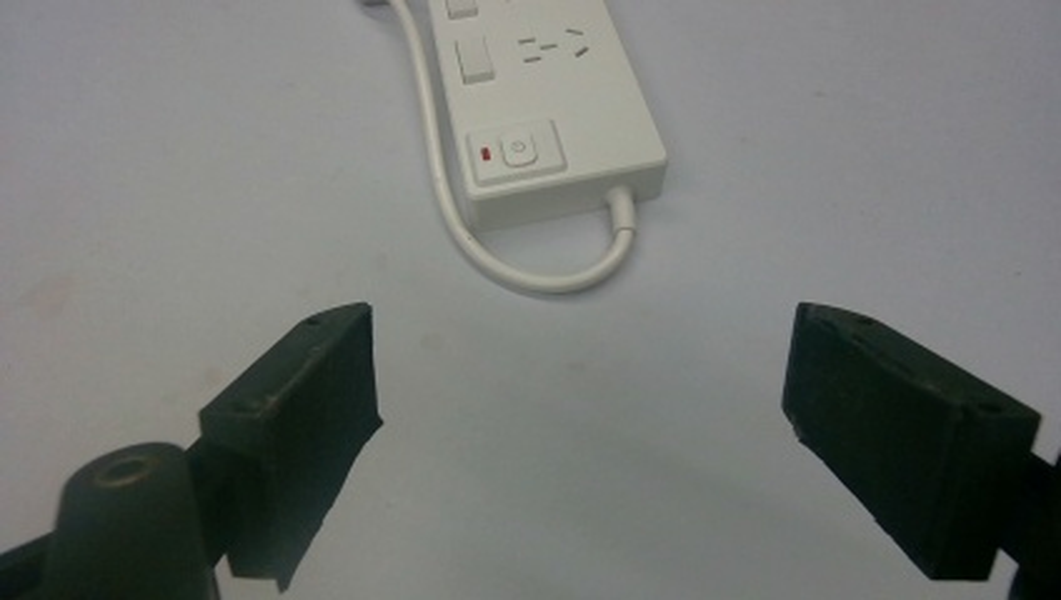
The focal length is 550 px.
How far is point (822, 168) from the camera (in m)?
0.249
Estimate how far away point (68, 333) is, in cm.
22.3
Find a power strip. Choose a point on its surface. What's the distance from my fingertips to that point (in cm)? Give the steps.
Where the fingertips would meet: at (572, 331), depth ≈ 11.2 cm
Power strip: at (559, 141), depth ≈ 22.8 cm
Forward = object depth - fingertip depth = 22.8 - 11.2 = 11.6 cm
Right of the fingertips ≈ 0.4 cm
Down from the fingertips ≈ -7.3 cm
Straight-line distance = √(forward² + right² + down²) = √(11.6² + 0.4² + (-7.3)²) = 13.7 cm
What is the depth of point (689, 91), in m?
0.271
